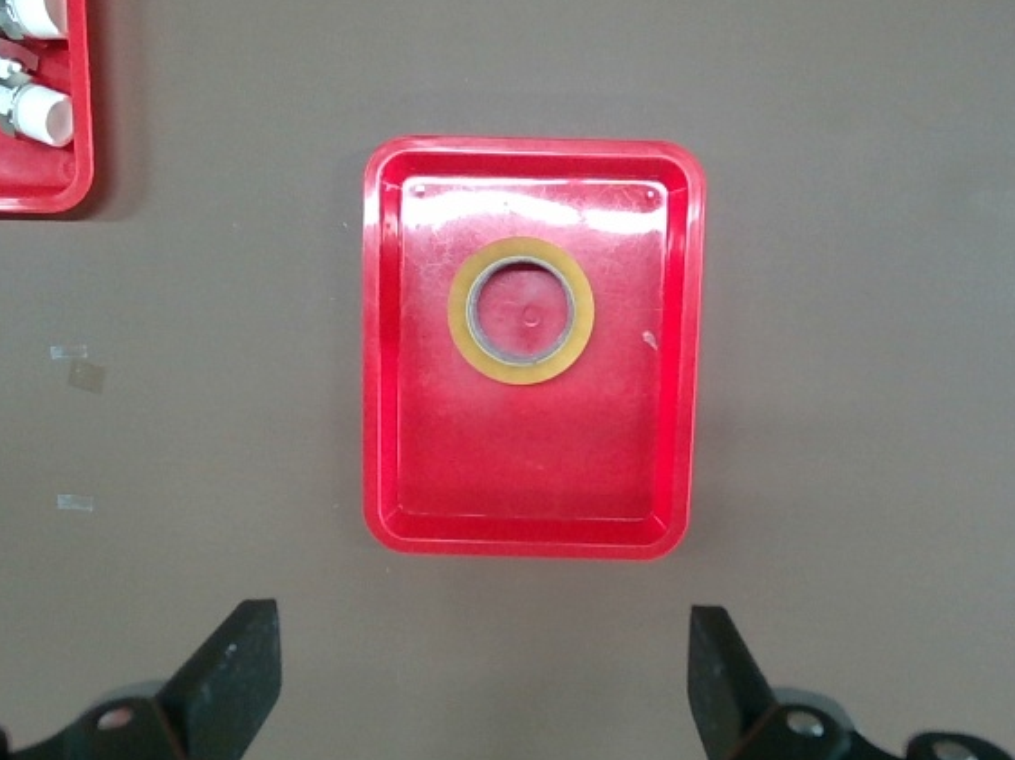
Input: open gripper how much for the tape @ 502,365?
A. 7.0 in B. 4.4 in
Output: B
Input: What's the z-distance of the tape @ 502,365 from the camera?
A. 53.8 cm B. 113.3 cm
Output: A
